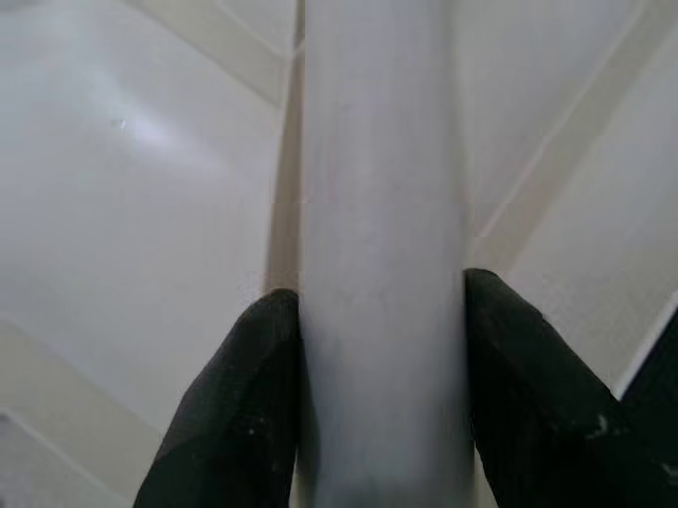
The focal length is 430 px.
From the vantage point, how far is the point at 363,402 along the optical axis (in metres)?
0.07

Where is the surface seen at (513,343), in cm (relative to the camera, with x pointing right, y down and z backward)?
(2.7, 1.5, -6.7)

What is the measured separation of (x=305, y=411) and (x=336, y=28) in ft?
0.26

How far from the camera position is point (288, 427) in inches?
2.82

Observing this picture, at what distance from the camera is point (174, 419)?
63mm

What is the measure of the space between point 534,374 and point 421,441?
22 mm

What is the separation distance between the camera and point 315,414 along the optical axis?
7.5cm

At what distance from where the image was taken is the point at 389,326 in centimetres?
7.3

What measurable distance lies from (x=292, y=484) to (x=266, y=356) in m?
0.03

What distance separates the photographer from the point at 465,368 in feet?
0.26

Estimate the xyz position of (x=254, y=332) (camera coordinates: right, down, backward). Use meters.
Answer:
(-0.015, 0.015, -0.075)

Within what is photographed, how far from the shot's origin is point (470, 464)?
7.6 cm

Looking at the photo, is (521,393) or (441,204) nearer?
(521,393)

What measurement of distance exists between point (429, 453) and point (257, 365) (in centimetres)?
3.2

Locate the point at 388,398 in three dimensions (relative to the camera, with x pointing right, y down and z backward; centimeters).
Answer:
(0.7, 2.5, -7.1)

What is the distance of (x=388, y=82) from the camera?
3.45 inches

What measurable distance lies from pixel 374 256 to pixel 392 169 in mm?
18

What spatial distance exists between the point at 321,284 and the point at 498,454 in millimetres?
41

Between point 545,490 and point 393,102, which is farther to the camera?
point 393,102

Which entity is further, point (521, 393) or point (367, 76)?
point (367, 76)

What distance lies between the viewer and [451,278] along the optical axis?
0.266 feet
